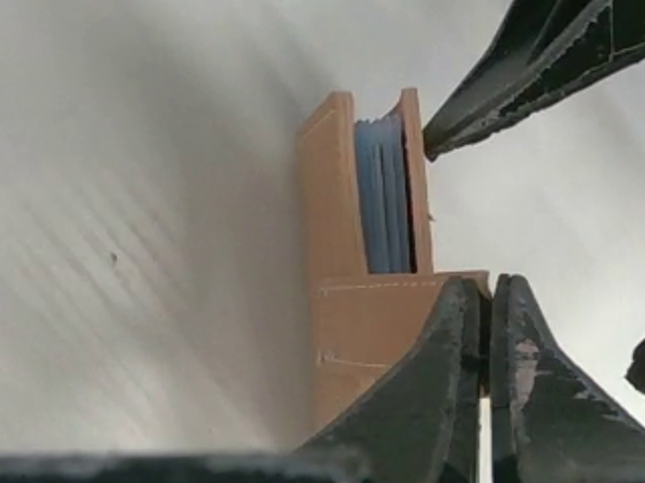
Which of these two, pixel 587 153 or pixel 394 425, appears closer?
pixel 394 425

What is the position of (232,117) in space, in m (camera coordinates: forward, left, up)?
(0.254, 0.024, 0.035)

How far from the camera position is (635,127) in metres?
0.322

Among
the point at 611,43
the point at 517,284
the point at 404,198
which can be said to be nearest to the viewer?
the point at 517,284

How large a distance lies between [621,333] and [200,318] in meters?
0.156

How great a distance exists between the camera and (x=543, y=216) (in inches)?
11.75

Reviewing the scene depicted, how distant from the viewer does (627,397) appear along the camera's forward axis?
31.0cm

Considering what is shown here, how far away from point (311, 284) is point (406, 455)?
0.174 meters

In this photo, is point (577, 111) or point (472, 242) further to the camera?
point (577, 111)

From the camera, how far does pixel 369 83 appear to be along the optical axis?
0.274 m

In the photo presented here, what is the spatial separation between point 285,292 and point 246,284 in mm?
12

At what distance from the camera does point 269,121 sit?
0.849ft

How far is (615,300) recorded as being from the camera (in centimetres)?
31.1

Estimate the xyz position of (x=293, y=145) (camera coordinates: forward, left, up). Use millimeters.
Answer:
(261, 8, 28)

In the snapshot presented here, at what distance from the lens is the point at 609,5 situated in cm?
15.3

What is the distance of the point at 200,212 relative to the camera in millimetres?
249

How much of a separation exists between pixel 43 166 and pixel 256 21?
0.072 m

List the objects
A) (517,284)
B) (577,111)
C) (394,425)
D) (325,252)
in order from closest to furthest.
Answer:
(394,425) < (517,284) < (325,252) < (577,111)

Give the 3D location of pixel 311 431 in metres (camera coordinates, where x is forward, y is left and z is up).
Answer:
(0.257, 0.002, -0.054)

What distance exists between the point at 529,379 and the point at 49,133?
17.1 centimetres

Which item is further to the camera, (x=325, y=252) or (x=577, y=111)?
(x=577, y=111)

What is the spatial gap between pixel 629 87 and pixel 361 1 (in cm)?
11.8

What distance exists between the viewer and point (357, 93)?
271mm
